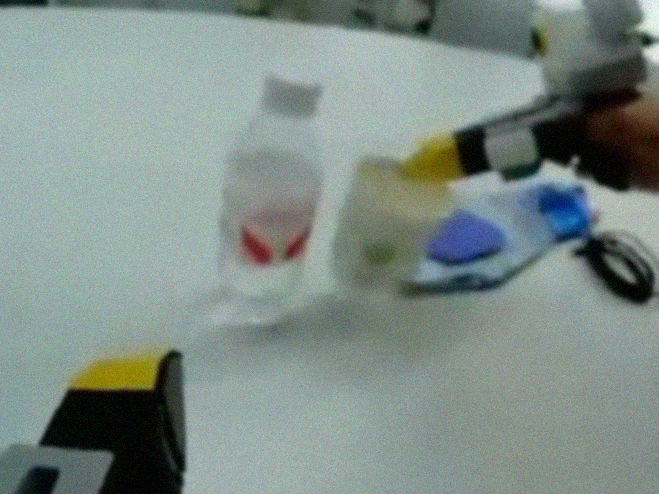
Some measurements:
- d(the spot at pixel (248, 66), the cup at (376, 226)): 0.546 meters
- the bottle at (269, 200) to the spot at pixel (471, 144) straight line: 0.135 meters
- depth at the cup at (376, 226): 0.299 meters
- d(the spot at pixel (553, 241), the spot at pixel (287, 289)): 0.344 meters
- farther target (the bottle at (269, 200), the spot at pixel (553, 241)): the spot at pixel (553, 241)
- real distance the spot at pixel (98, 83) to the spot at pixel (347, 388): 0.519 meters
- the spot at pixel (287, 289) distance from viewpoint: 0.319 meters
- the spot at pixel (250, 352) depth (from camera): 0.312 meters
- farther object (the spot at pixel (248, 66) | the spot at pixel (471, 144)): the spot at pixel (248, 66)
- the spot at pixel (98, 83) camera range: 0.555 meters
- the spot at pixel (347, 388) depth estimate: 0.306 meters
